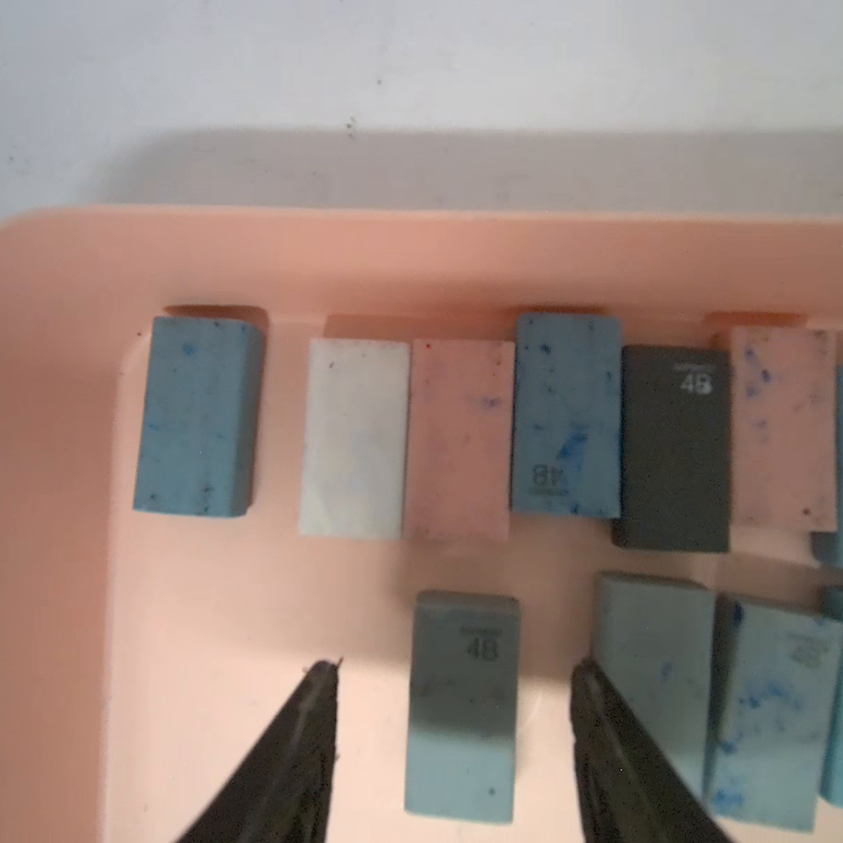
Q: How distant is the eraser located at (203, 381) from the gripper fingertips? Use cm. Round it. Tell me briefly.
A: Close to 9 centimeters.
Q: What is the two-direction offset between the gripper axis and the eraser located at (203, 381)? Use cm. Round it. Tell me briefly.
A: It's 6 centimeters to the left and 4 centimeters up.
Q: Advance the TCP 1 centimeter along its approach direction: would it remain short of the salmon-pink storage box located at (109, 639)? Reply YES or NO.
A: YES.
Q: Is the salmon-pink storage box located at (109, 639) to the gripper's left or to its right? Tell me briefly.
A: Left, that's it.
